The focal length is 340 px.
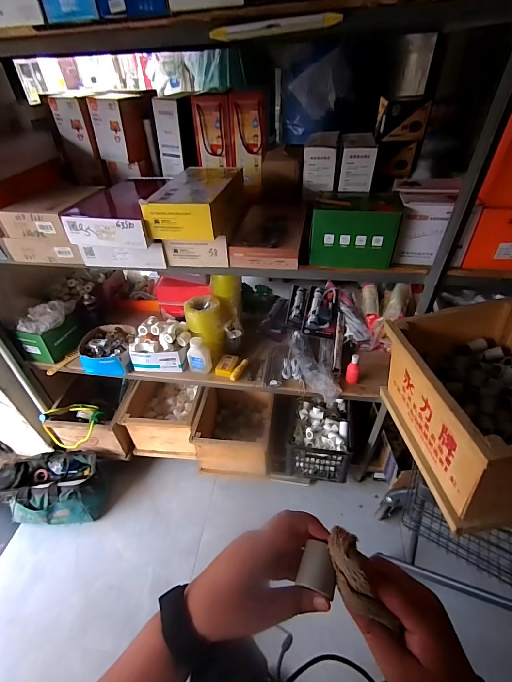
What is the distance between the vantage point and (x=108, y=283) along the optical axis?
1.63 m

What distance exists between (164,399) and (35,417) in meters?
0.57

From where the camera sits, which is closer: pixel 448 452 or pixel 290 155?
pixel 448 452

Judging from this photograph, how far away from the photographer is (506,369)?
77.6 cm

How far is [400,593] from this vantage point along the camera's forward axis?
0.816 ft

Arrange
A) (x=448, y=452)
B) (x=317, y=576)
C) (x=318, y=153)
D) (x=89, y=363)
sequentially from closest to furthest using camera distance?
(x=317, y=576) → (x=448, y=452) → (x=318, y=153) → (x=89, y=363)

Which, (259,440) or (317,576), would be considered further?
(259,440)

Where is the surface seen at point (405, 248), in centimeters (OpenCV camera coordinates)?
(37.6, -22.7, 88.0)

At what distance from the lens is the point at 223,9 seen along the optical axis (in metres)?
0.64

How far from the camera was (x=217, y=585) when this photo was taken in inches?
10.16

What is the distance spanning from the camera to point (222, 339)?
1.33 meters

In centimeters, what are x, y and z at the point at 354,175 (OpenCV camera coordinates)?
(30.9, -51.8, 112.1)

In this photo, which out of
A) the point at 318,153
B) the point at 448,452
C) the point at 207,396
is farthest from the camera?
the point at 207,396

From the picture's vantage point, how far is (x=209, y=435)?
1.47 metres

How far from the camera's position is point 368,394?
3.915 feet

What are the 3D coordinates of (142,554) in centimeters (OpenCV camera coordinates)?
(-47.2, 88.7, 130.8)

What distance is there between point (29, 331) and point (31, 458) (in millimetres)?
618

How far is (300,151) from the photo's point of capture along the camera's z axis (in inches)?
44.12

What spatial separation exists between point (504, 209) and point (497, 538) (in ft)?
2.78

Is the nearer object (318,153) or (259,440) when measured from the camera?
(318,153)

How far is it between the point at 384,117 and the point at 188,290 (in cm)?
95.4

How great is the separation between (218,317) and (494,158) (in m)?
0.89

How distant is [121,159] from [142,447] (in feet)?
3.82
